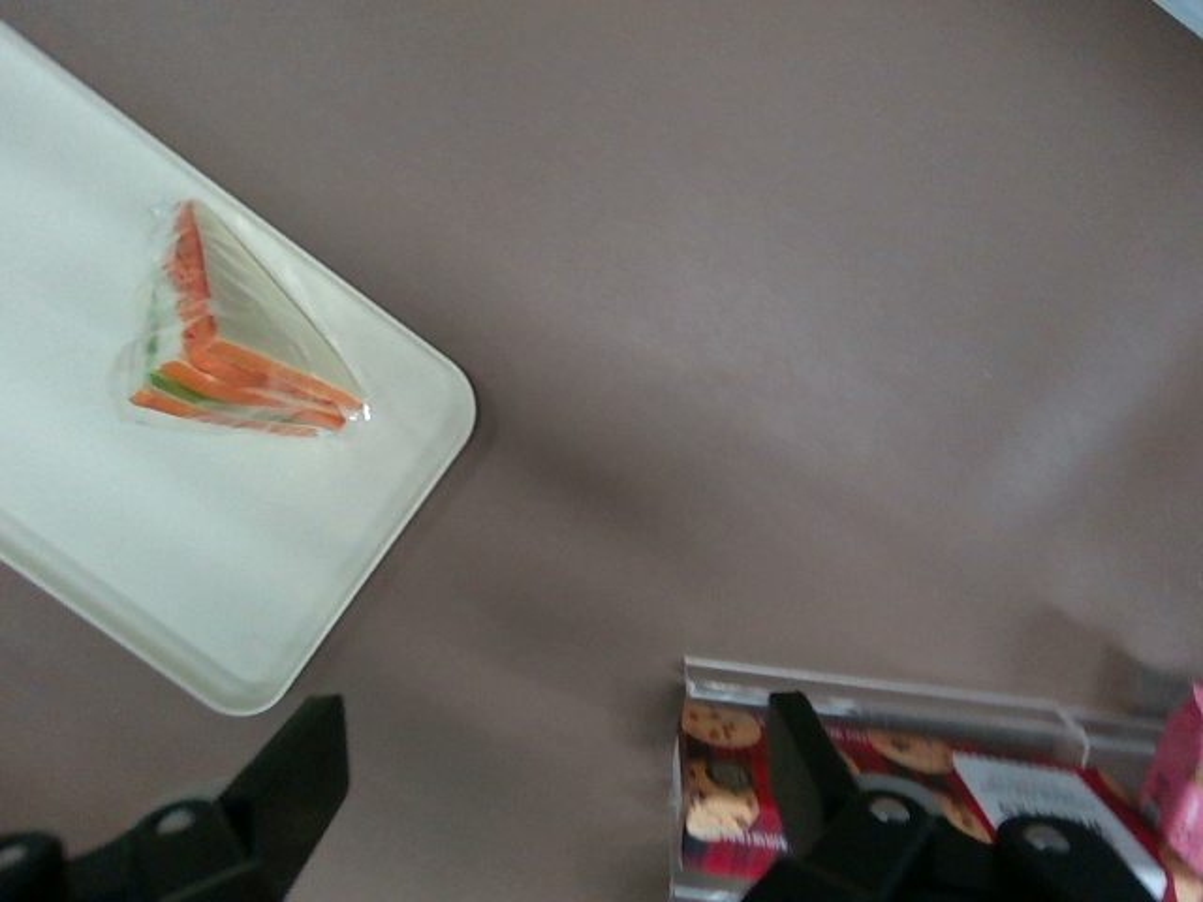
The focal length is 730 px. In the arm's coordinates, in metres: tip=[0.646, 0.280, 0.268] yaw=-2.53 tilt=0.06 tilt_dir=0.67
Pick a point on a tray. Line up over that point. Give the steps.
Tray: at (215, 545)
Where the gripper would land: (621, 480)
Error right in the image ≈ -0.250 m
Error up in the image ≈ -0.037 m
Image right, in the arm's axes = (cos(yaw), sin(yaw)) = (cos(-2.53), sin(-2.53)) = (-0.819, -0.574)
Image up, in the arm's axes = (-sin(yaw), cos(yaw)) = (0.574, -0.819)
Move = error right × image right + error up × image up = -0.250 × (-0.819, -0.574) + (-0.037) × (0.574, -0.819) = (0.184, 0.174) m
Target = tip + move = (0.646, 0.280) + (0.184, 0.174) = (0.830, 0.454) m
Length of the move = √(0.184² + 0.174²) = 0.253 m
Lined up before the move (within 0.02 m)? 0.253 ≥ 0.02, so no
